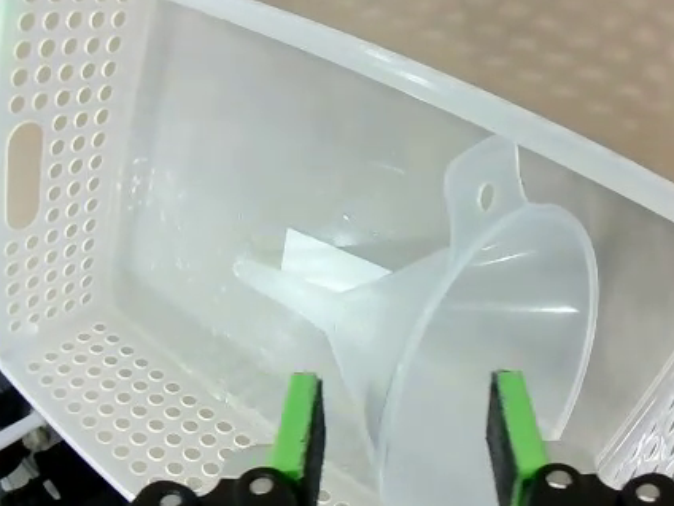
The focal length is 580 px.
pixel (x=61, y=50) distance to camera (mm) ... 218
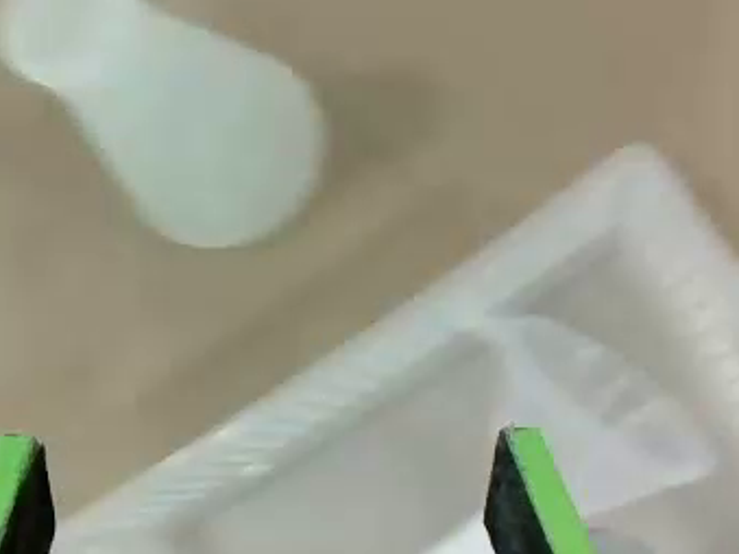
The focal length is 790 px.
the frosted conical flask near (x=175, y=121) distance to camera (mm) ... 298
